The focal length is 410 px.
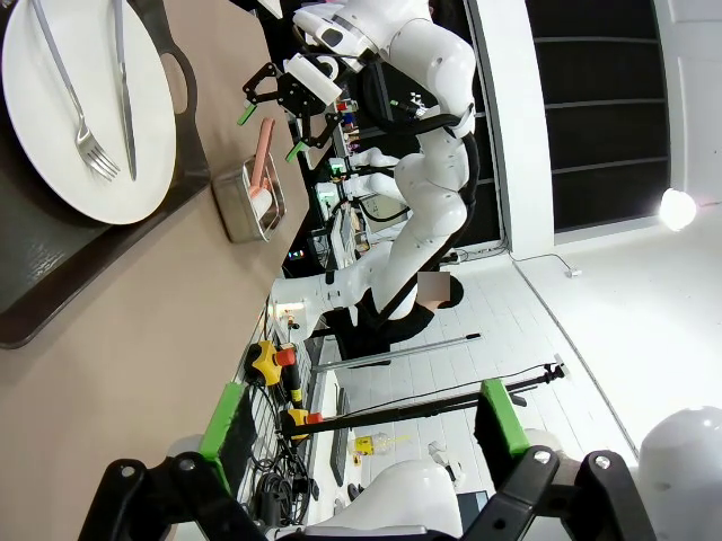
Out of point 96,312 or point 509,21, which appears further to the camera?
point 509,21

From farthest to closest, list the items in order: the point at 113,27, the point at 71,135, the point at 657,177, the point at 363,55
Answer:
the point at 657,177, the point at 363,55, the point at 113,27, the point at 71,135

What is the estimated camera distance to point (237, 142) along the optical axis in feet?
2.266

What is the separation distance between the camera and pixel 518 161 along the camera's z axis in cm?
444.1

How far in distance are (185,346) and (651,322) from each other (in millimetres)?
4126

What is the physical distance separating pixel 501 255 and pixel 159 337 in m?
5.190

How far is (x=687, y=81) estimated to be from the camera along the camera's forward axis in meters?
3.423

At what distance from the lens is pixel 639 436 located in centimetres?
238.0

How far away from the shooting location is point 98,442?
0.250 m

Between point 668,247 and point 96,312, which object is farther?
point 668,247

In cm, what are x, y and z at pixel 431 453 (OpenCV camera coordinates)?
(29.6, 73.3, 157.6)

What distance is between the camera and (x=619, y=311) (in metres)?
3.531

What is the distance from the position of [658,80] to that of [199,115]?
5.738 m

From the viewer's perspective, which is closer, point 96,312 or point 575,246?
point 96,312

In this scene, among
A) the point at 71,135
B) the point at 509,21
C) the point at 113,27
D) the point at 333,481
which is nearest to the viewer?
the point at 71,135

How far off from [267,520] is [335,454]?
1.965 feet

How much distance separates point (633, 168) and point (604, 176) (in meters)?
0.491

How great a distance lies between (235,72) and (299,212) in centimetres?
42.9

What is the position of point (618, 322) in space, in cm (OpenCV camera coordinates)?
(250.7, 44.7, 341.8)

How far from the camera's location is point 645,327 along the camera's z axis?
126.79 inches

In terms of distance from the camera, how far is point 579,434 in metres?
2.606

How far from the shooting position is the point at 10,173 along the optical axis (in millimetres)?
203

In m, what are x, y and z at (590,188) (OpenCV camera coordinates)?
(2.941, -1.125, 4.590)
